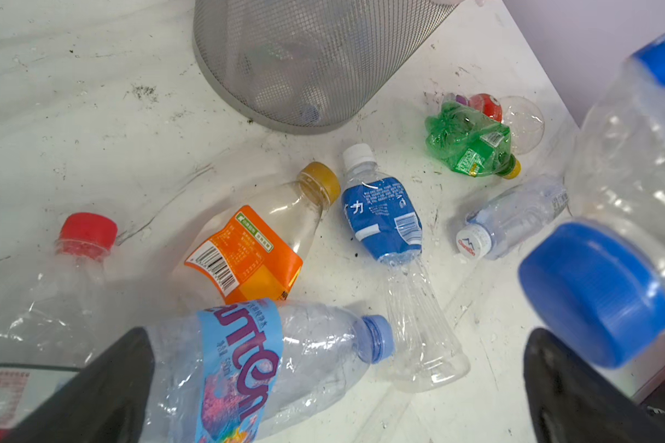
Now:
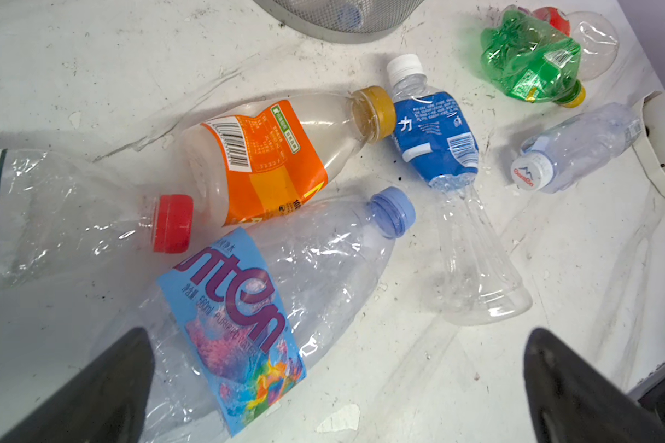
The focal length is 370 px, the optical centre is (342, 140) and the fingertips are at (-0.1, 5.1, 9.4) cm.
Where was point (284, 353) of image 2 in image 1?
[251, 425]
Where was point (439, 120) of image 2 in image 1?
[387, 202]
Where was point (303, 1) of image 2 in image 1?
[268, 104]
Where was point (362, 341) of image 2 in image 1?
[322, 414]
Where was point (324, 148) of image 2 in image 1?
[290, 234]
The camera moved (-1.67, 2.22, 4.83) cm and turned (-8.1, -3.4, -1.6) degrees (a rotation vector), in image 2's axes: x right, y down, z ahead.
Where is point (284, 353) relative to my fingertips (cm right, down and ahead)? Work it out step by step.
In image 1: (251, 425)
Lens distortion: small
Without the rotation = (251, 425) rotated by (8.1, 3.4, 1.6) degrees = (275, 345)
Disparity in x = 275 − 284 = -9 px, too small to triangulate
Estimated depth ≈ 19.1 cm
Right of the camera ≈ -3.0 cm
Down from the camera ≈ 10.3 cm
From the fingertips = (right, down, depth) − fingertips = (-3.0, 10.3, 19.1) − (-0.1, 5.1, 9.4) = (-2.9, 5.2, 9.7) cm
If I closed now, would that point be between the fingertips? no
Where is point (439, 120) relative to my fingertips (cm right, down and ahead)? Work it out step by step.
In image 1: (387, 202)
Lens distortion: small
Without the rotation = (387, 202) rotated by (8.1, 3.4, 1.6) degrees = (408, 151)
Disparity in x = 408 − 439 = -31 px
Pixels from centre = 408 − 342 = 66 px
Depth = (focal length × move right − pixels from centre × move ahead) / disparity = (370 × (-1.67) − 66 × 4.83) / (-31) = (-617.9 − 318.78) / (-31) = -936.68 / (-31) = 30.2 cm
Right of the camera = (x − centre x) × depth / focal length = (439 − 342) × 30.2 / 370 = 7.9 cm
Down from the camera = (y − centre y) × depth / focal length = (120 − 140) × 30.2 / 370 = -1.6 cm
From the fingertips = (right, down, depth) − fingertips = (7.9, -1.6, 30.2) − (-0.1, 5.1, 9.4) = (8.0, -6.7, 20.8) cm
If I closed now, would that point be between the fingertips? no
